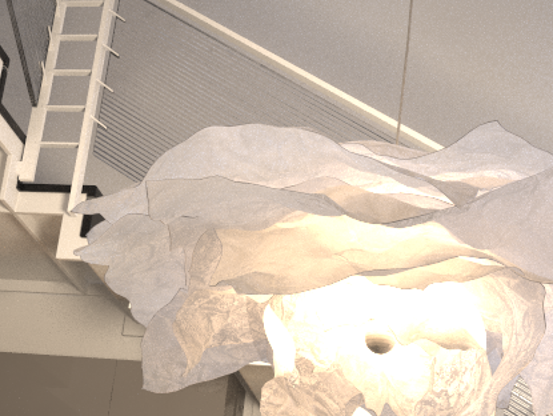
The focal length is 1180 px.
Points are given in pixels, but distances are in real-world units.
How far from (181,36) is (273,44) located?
110 cm

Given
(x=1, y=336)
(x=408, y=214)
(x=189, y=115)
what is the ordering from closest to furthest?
(x=408, y=214)
(x=189, y=115)
(x=1, y=336)

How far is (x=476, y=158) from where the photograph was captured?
171cm

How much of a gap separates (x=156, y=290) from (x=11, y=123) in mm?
2058

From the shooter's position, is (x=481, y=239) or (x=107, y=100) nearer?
(x=481, y=239)

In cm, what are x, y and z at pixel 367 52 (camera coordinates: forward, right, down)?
(529, 39, -68)

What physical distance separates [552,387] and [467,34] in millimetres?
3208

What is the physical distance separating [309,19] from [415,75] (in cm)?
56

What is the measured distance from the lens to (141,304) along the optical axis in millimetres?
2305

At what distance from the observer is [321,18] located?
17.7 ft

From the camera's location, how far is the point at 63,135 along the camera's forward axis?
5356mm

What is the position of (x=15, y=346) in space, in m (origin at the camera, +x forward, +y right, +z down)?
(4.97, -1.12, 0.59)

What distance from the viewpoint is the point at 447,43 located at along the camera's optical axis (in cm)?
524

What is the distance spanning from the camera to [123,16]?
4404mm

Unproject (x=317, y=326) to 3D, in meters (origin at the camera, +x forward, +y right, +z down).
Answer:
(2.18, 0.08, 0.22)

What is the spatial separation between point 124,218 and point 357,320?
0.42m

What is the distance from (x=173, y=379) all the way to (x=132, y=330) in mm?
2558

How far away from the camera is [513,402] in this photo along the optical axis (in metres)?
3.60

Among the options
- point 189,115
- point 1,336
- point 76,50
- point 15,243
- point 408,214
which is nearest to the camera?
point 408,214

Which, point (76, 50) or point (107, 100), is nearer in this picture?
point (107, 100)

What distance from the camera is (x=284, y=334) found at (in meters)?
1.99

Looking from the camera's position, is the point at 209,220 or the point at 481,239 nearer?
the point at 481,239

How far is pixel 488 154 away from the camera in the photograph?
1690mm
